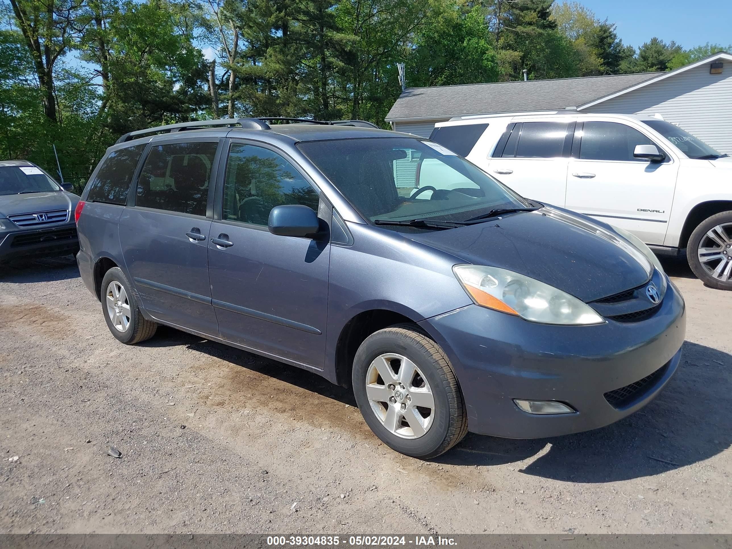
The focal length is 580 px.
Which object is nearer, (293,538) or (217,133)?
(293,538)

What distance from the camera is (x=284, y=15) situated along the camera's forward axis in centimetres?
3400

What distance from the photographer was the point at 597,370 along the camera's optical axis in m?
2.77

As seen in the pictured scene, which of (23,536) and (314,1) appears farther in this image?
(314,1)

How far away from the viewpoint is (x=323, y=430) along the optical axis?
3637 mm

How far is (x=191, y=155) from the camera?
14.7 feet

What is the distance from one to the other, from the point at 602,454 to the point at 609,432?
0.25 metres

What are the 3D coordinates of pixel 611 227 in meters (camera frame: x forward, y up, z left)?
(4.35, 0.35, -1.84)

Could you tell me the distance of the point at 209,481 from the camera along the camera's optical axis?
3.12m

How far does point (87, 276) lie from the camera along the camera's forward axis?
5684 millimetres

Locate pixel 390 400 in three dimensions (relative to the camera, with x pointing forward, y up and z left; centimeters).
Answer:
(322, -70, -14)

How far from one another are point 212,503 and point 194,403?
1270 mm

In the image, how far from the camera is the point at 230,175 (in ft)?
13.5

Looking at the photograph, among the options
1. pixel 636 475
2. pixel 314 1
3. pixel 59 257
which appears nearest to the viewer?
pixel 636 475

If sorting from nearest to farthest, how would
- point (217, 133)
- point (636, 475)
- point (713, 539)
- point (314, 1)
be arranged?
point (713, 539) → point (636, 475) → point (217, 133) → point (314, 1)

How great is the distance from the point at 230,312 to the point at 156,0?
31464mm

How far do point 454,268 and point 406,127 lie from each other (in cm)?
2480

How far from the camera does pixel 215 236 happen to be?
4.05 metres

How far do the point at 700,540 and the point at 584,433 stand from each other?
0.98 metres

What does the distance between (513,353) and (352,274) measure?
1015 millimetres

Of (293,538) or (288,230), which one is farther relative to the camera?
(288,230)

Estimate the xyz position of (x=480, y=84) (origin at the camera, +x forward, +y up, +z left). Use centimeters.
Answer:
(2778, 909, -547)

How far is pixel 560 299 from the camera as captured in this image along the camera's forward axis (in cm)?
287
